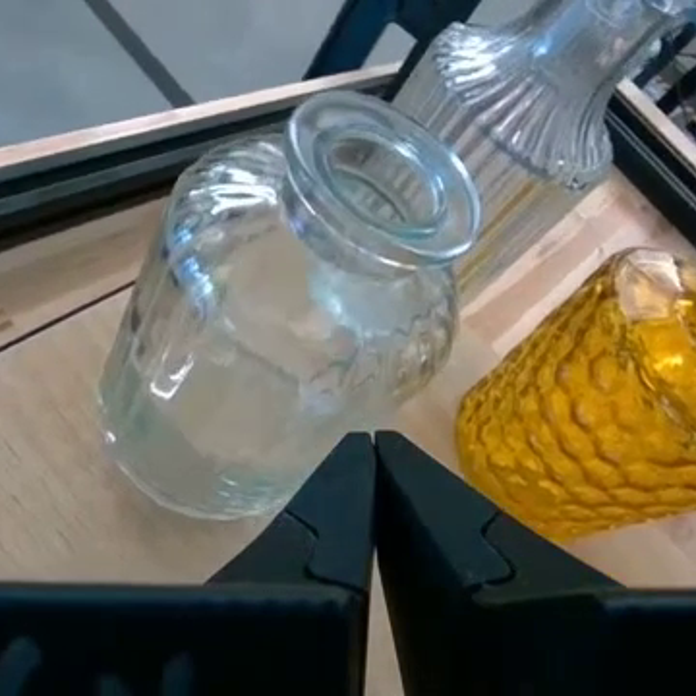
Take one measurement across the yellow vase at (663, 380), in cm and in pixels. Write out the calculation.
True size ~ 7.1 cm
Edges: (635, 250), (692, 509)
Size in the image = sqrt((692 - 635)**2 + (509 - 250)**2) = 265 px
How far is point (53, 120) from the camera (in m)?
1.41
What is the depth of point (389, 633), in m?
0.17
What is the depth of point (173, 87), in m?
1.65
